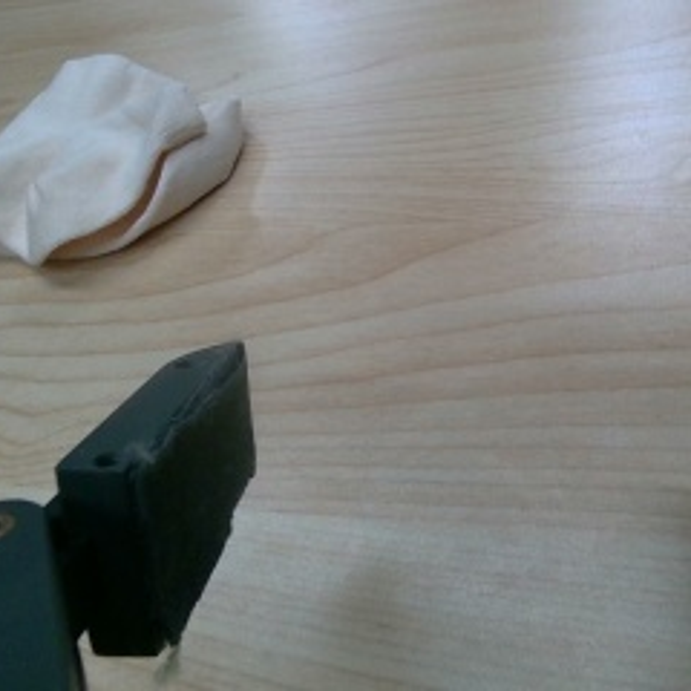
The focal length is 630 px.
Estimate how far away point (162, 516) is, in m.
0.067
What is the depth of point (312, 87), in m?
0.236
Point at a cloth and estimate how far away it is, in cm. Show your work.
Position in the image: (110, 151)
Edges: (6, 251), (182, 86)
Size in the image = sqrt((182 - 6)^2 + (251 - 86)^2) = 241 px
Actual size: about 7.8 cm
Distance = focal length * actual size / size in the image = 630 * 7.8 / 241 = 20.4 cm
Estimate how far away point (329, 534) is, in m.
0.123
